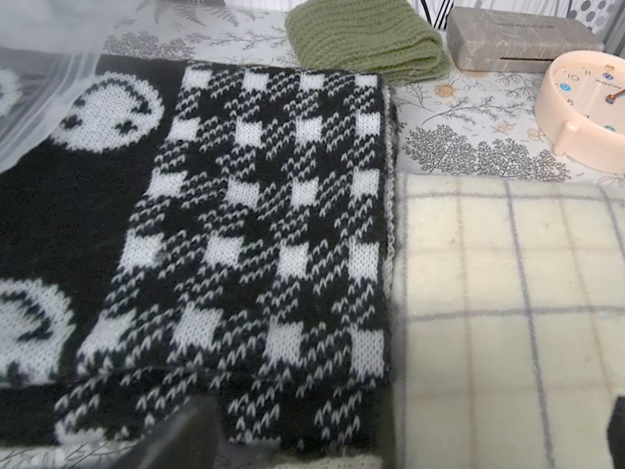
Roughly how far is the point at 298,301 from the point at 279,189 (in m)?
0.073

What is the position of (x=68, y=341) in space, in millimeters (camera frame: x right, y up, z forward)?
(-101, -41, 214)

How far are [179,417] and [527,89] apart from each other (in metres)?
0.397

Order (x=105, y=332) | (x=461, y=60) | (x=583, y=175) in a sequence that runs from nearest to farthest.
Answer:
(x=105, y=332), (x=583, y=175), (x=461, y=60)

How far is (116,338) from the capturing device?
0.675ft

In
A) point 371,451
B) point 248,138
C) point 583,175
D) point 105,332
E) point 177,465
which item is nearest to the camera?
point 177,465

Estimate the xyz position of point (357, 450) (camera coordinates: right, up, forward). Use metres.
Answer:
(0.022, -0.088, 0.191)

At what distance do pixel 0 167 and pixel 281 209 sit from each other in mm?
136

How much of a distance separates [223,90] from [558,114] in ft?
0.874

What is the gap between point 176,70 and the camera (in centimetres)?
30.8

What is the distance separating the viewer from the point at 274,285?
0.723 ft

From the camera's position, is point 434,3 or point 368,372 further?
point 434,3

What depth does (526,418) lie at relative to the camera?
0.172 metres

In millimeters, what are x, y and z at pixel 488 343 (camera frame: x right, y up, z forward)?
(86, -50, 191)

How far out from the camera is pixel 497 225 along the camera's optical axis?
0.715 ft

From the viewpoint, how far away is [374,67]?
1.042 ft

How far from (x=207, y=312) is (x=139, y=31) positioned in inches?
12.68

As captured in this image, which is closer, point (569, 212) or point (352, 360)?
point (352, 360)

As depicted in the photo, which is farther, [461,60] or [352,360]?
[461,60]

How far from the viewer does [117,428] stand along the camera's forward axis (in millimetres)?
212

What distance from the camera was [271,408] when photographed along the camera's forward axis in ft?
0.662

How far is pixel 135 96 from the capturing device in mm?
300

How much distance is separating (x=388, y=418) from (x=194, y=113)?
0.685ft
